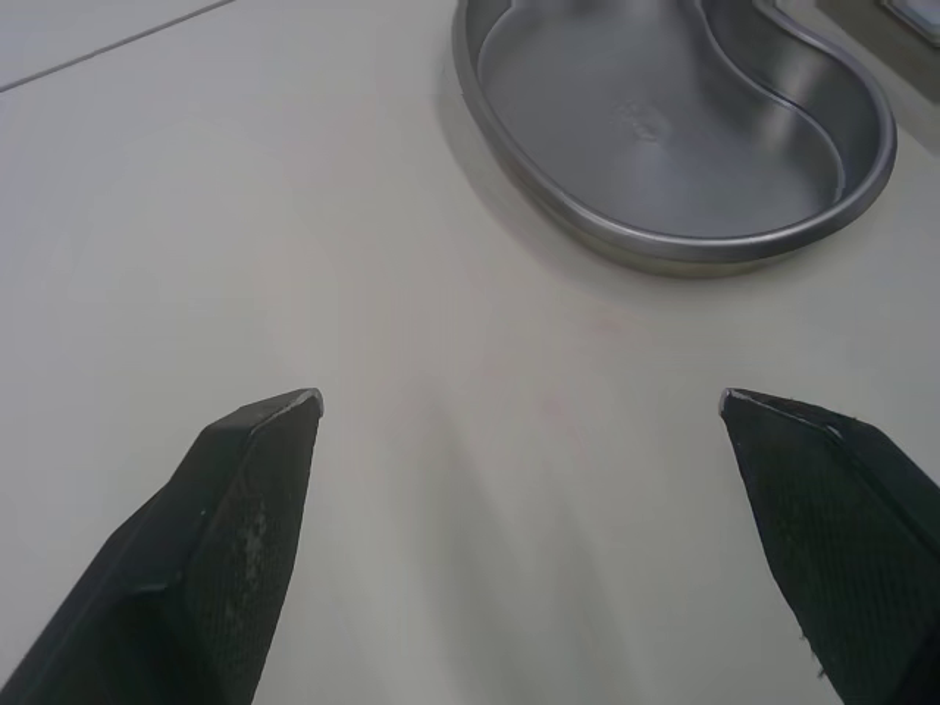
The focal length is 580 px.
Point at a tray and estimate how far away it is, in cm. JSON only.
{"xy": [696, 135], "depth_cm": 20.5}
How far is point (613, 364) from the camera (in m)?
0.171
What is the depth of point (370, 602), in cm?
14.8
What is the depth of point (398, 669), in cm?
14.1
